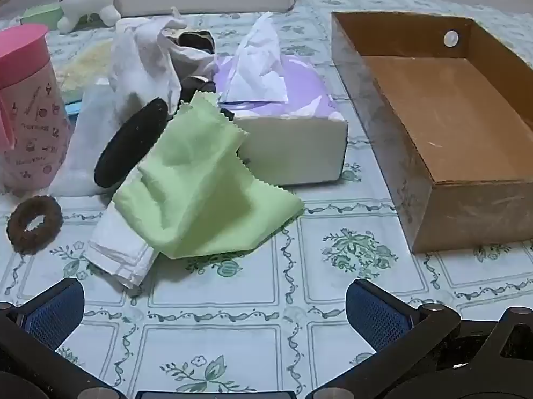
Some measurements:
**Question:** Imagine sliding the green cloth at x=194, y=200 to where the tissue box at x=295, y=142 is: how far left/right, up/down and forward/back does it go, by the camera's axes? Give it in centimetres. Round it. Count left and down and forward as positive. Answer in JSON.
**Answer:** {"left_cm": -7, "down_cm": -4, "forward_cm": 4}

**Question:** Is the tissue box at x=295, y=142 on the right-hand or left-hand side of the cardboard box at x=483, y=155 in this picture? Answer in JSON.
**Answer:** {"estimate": "left"}

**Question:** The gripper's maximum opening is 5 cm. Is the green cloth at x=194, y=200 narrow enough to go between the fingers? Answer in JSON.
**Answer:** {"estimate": false}

